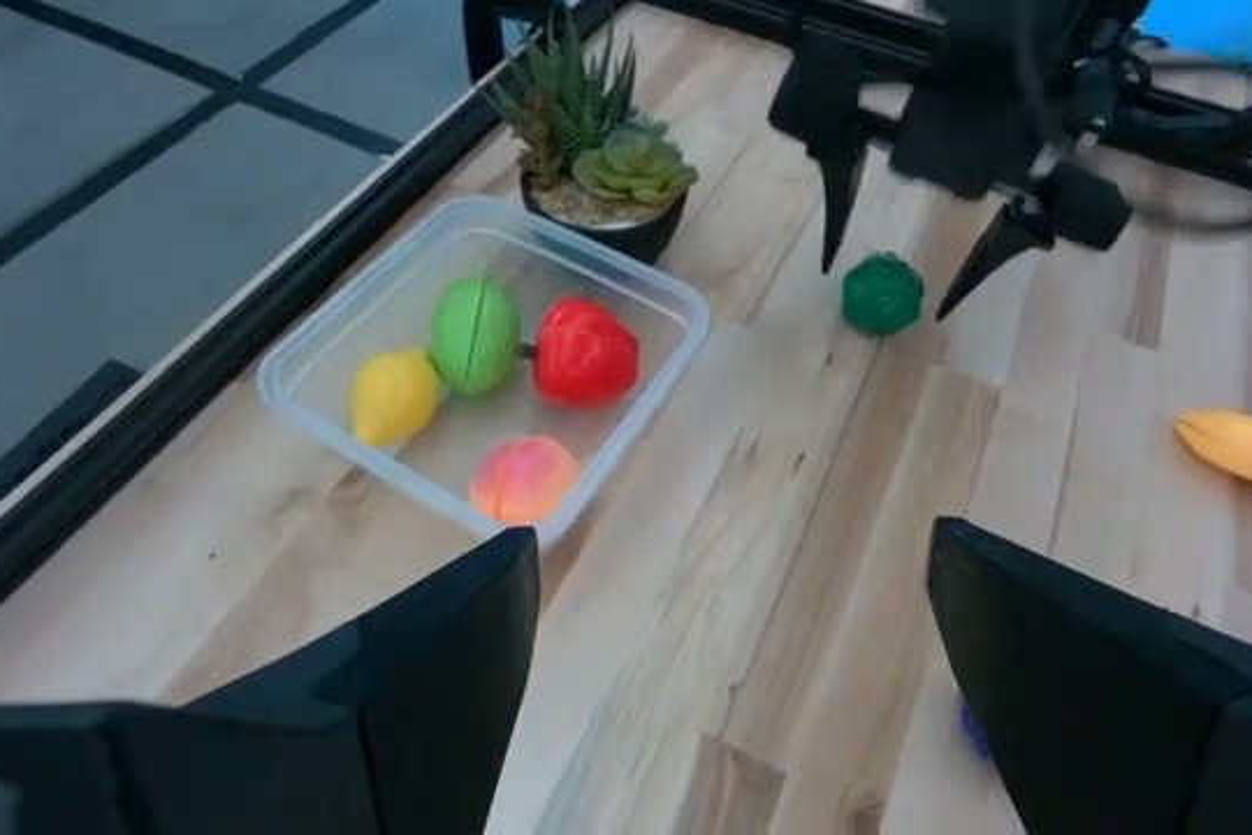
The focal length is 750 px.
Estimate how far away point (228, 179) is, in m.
1.811
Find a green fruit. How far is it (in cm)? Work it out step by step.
Position in the image: (476, 316)
Opposite edges: (474, 274), (474, 393)
Apparent size = 393 - 274 = 119 px
Real size ≈ 6.8 cm
Depth = focal length × real size / apparent size = 750 × 6.8 / 119 = 42.9 cm
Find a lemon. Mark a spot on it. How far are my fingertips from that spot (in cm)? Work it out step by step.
Where the fingertips would meet: pixel (730, 557), depth ≈ 11.0 cm
Lemon: pixel (399, 386), depth ≈ 38.5 cm
Ahead = object depth - fingertip depth = 38.5 - 11.0 = 27.5 cm
Right of the fingertips ≈ -14.4 cm
Down from the fingertips ≈ -3.9 cm
Straight-line distance = √(ahead² + right² + down²) = √(27.5² + (-14.4)² + (-3.9)²) = 31.3 cm
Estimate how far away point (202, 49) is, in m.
2.127
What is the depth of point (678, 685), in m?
0.347
